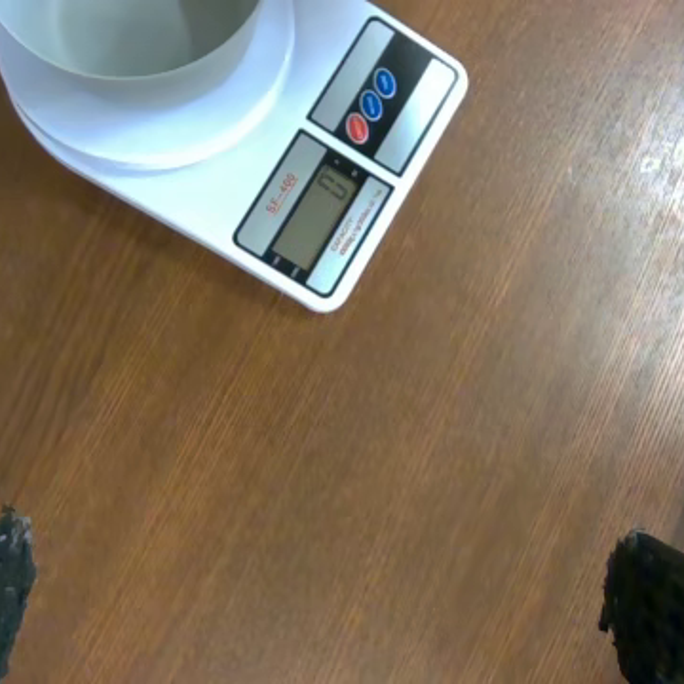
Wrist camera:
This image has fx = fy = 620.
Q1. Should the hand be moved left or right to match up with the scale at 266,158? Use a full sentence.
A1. To reach the scale at 266,158, the hand has to go left.

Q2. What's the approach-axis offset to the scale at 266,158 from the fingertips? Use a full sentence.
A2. Counting only the direction the gripper points, the scale at 266,158 is ahead of the jaw tips by 0.240 meters.

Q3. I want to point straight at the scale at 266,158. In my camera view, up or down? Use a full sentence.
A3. As shown by the wrist cam, the gripper reaches the scale at 266,158 in aim by moving up.

